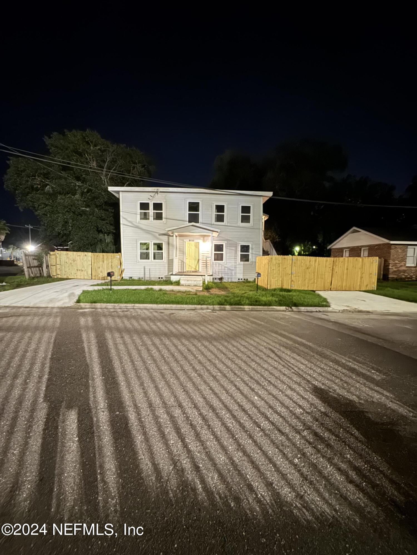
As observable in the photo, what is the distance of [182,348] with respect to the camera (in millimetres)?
5008

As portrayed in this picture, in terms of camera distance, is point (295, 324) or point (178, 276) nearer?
point (295, 324)

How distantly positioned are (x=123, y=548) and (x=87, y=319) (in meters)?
6.48

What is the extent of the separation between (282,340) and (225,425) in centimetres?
333

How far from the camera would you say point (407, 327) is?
7129 millimetres

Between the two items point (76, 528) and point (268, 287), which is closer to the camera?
point (76, 528)

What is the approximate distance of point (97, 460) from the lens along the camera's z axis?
220 cm

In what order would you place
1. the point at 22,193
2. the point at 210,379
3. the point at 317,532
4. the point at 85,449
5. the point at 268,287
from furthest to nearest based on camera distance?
the point at 22,193
the point at 268,287
the point at 210,379
the point at 85,449
the point at 317,532

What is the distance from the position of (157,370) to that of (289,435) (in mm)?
2217

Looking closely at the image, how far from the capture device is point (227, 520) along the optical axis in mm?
1703

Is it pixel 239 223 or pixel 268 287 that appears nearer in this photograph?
pixel 268 287

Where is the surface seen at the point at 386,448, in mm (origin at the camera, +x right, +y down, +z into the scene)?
(1713, 1654, 2428)

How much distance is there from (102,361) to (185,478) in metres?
2.86

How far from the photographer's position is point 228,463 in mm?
2191

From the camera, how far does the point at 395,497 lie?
1.91 metres

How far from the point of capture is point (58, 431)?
8.46 feet

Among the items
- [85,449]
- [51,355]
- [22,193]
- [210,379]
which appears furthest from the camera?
[22,193]

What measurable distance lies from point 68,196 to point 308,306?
939 inches

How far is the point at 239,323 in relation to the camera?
7023 millimetres

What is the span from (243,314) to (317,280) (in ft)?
25.3

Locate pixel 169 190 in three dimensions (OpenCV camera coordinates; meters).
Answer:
(-2.77, -6.13, 17.70)

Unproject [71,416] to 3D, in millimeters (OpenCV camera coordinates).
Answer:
(-1557, 1579, 2850)

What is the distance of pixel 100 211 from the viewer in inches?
941
